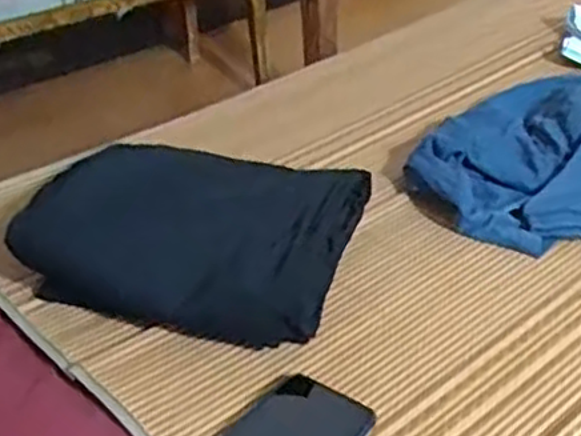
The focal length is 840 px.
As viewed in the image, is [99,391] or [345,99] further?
[345,99]

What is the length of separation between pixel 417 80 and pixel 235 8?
3.818 ft

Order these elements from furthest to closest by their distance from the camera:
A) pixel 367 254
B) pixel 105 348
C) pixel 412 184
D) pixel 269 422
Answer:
1. pixel 412 184
2. pixel 367 254
3. pixel 105 348
4. pixel 269 422

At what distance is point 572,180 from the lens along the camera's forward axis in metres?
0.808

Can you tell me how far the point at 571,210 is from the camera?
0.789 m

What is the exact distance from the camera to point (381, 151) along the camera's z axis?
0.896 metres

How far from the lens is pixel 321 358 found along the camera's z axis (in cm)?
64.1

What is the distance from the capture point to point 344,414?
601 mm

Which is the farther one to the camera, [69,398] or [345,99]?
[345,99]

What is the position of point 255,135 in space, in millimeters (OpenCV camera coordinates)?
(-41, -97, 984)

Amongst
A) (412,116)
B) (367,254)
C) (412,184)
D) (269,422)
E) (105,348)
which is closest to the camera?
(269,422)

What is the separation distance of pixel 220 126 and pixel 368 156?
194 mm

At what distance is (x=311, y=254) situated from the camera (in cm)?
67.8

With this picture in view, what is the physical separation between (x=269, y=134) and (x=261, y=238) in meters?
0.335

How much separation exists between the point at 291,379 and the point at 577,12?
27.83 inches

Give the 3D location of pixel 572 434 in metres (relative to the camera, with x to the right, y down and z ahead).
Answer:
(0.196, 0.150, 0.588)

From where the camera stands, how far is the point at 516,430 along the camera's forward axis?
0.591 meters

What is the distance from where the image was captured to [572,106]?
0.875m

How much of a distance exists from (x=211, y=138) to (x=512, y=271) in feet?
1.304

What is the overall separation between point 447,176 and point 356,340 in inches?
8.94

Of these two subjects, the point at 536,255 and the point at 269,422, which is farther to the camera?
the point at 536,255

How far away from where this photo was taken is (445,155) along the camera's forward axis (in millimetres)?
828

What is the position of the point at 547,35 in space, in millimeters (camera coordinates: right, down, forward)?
(344, -245, 1111)
